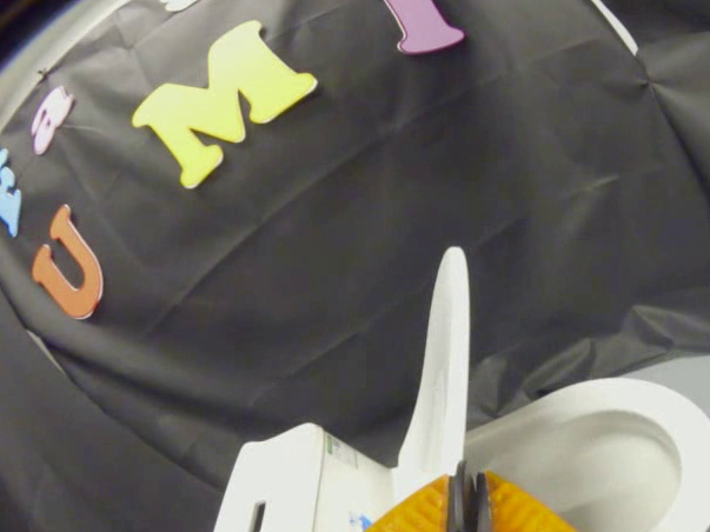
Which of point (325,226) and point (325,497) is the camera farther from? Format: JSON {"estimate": "point (325,226)"}
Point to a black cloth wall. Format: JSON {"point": [366, 252]}
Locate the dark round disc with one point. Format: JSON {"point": null}
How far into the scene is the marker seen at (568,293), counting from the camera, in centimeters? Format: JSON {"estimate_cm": null}
